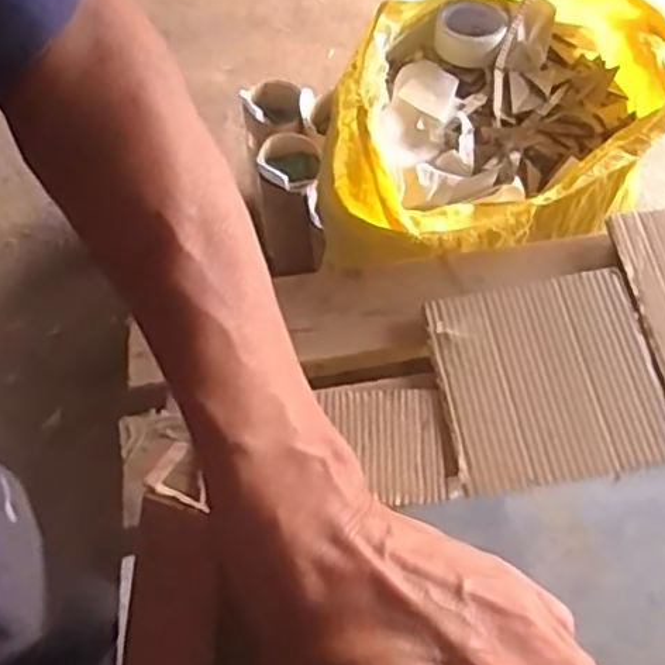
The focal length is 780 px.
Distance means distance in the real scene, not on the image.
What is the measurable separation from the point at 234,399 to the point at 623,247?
588 mm

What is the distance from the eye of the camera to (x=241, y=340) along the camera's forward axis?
0.302 m

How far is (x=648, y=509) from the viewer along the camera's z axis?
675 millimetres

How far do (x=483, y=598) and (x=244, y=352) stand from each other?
0.120 m

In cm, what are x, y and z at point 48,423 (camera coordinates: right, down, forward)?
(-49.7, 14.1, 151.7)

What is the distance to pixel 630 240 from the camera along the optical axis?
2.532ft

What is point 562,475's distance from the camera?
69.4 centimetres

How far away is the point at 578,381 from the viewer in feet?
2.396

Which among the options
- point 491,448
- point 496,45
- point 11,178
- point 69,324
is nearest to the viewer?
point 491,448

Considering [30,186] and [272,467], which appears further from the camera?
[30,186]

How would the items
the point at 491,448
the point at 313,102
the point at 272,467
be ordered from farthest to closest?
the point at 313,102, the point at 491,448, the point at 272,467

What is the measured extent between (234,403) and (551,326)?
20.58 inches

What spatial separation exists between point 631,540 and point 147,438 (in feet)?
1.363

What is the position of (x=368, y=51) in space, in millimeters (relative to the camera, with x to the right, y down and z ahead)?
(40, -310, 816)

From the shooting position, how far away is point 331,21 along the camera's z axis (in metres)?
2.021

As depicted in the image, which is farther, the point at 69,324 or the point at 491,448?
the point at 69,324

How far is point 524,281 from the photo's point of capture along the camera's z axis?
77.3cm

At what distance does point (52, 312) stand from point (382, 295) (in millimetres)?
1067

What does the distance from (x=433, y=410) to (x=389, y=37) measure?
1.330 ft

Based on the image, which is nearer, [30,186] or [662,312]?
[662,312]

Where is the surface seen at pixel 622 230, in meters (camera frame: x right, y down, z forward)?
(0.298, -0.107, 0.774)

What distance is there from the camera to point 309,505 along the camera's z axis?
0.297 m

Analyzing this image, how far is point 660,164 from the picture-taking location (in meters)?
1.767
